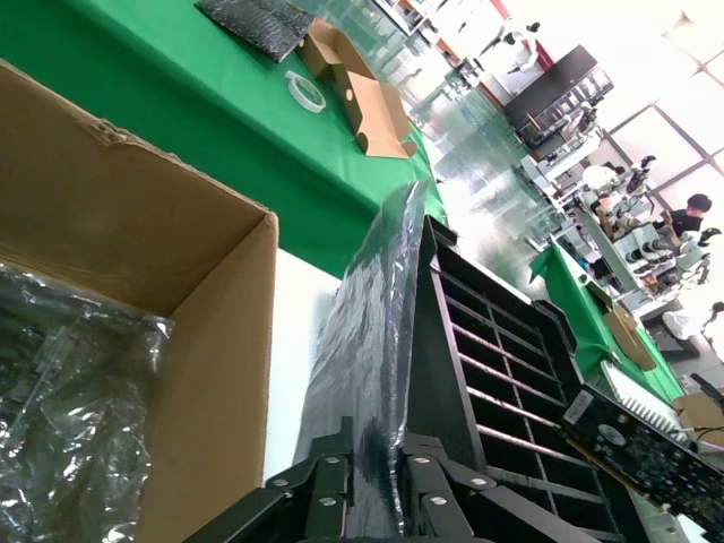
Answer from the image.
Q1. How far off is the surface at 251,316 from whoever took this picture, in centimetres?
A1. 26.7 centimetres from the camera.

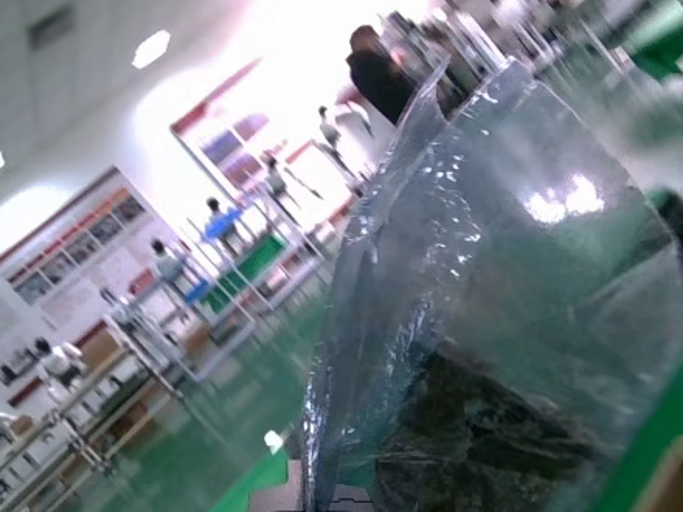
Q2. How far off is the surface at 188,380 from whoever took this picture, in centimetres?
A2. 709.9 centimetres from the camera.

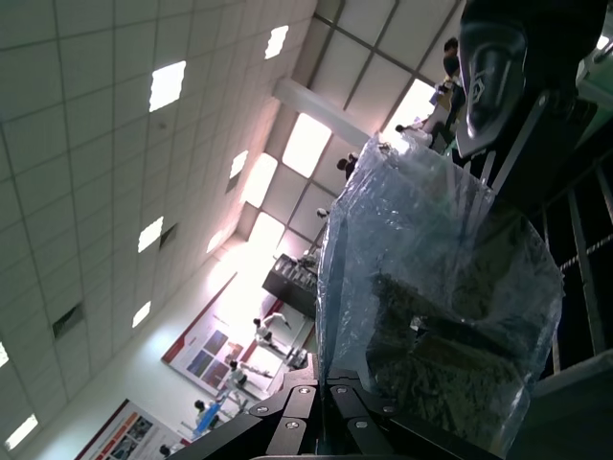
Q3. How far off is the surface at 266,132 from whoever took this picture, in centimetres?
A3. 858.9 centimetres from the camera.

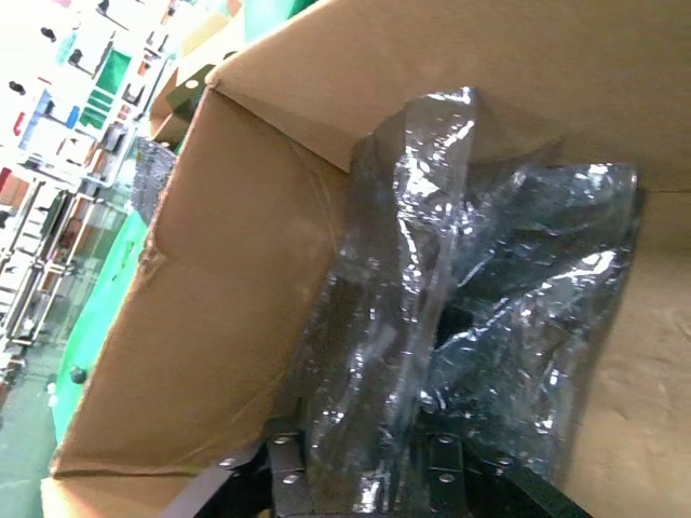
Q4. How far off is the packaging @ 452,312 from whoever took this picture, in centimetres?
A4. 22.9 centimetres from the camera.

